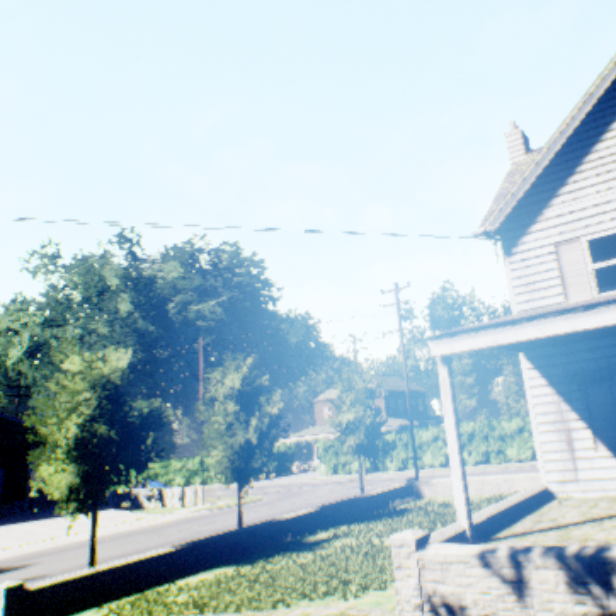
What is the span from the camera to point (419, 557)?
7.63 metres

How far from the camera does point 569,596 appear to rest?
6.33m

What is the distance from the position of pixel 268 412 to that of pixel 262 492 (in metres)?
22.4

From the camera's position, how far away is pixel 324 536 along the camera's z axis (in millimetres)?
20663

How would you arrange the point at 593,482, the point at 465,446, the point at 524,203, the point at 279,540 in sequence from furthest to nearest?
the point at 465,446 → the point at 279,540 → the point at 524,203 → the point at 593,482

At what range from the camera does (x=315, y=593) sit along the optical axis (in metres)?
10.3

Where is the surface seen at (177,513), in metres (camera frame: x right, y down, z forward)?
(-7.39, 12.14, 35.41)

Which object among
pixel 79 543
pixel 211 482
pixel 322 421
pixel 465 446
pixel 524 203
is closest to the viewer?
pixel 524 203

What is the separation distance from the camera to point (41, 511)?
40327mm

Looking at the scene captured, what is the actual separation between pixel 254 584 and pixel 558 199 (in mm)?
11946

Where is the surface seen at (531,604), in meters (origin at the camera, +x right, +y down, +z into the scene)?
(2.78, 3.63, 6.61)

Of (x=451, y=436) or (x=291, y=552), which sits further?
(x=291, y=552)

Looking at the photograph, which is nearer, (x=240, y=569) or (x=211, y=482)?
(x=240, y=569)

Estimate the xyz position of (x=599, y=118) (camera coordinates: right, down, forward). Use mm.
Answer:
(7541, -4904, 12724)

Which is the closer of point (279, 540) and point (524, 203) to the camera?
point (524, 203)

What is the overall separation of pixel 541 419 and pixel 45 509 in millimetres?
37717

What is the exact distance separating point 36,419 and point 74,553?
946 centimetres

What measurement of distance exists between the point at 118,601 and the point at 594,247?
54.0 ft

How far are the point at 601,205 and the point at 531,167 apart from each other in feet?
6.60

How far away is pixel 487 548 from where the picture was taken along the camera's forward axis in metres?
7.10

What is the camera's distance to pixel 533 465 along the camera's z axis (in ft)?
122

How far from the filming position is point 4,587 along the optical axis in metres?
14.2

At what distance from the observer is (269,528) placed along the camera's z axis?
2055 cm
